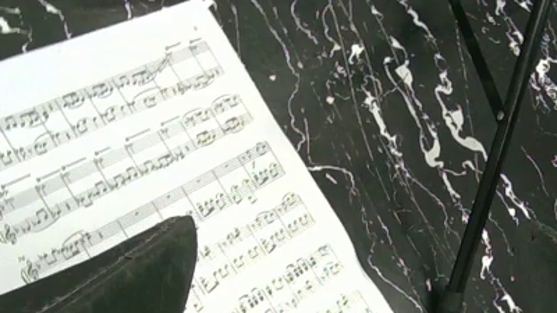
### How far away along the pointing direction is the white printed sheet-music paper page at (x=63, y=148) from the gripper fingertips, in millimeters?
That'd be 143mm.

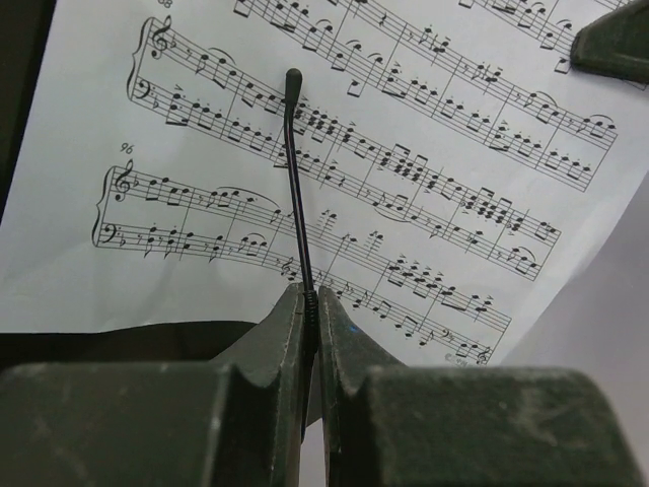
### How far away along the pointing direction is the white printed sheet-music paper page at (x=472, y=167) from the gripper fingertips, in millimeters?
That'd be 51mm.

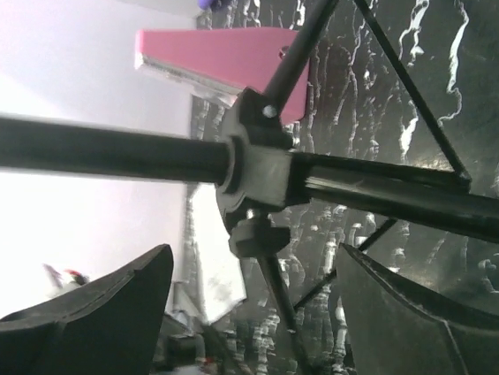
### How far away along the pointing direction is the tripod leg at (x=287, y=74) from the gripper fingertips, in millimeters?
That'd be 86mm.

